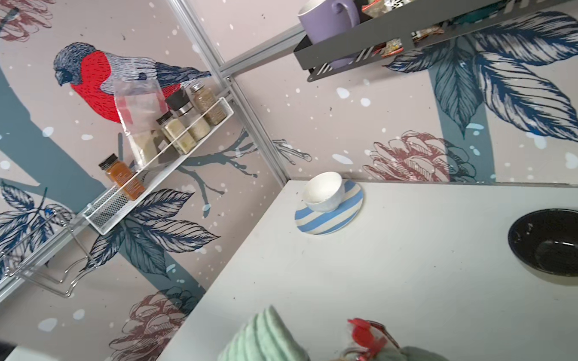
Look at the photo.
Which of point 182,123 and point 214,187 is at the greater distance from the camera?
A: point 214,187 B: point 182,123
A
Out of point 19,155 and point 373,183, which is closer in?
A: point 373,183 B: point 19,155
B
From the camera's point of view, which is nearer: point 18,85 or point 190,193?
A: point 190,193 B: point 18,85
B
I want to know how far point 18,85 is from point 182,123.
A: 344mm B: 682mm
A
